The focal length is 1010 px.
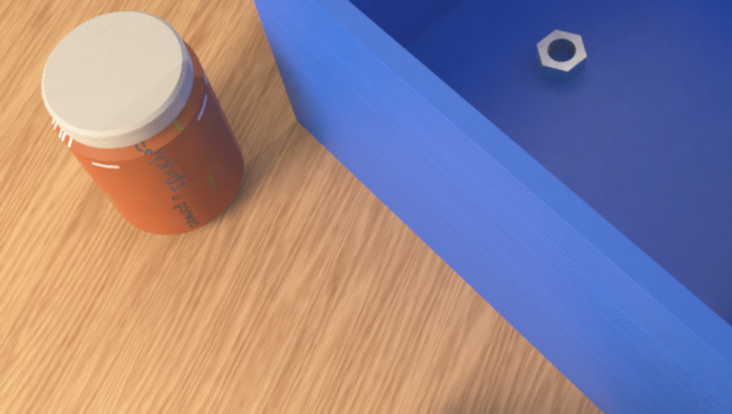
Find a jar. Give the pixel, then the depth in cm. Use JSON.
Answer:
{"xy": [143, 122], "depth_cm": 48.3}

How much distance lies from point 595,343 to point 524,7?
0.253m

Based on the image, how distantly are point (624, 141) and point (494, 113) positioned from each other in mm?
75

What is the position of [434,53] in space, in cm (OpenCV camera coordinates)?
(4.1, -9.3, 61.2)

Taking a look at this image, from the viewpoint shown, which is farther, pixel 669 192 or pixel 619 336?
pixel 669 192

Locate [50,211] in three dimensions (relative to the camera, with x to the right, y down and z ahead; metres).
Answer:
(-0.187, 0.003, 0.600)

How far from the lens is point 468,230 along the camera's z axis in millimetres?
480

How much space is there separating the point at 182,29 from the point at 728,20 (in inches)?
13.15

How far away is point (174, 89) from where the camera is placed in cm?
48.8

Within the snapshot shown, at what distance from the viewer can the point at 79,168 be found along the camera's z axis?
2.004ft

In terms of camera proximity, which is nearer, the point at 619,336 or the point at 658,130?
the point at 619,336

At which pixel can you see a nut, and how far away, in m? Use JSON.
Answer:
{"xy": [564, 46], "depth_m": 0.596}

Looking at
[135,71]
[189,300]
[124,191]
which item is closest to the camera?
[135,71]

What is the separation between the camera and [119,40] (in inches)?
19.87

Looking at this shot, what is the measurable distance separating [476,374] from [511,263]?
0.090 m

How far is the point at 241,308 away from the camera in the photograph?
558 millimetres

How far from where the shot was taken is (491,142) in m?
0.391

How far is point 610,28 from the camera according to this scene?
60.4cm

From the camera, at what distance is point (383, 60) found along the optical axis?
413mm
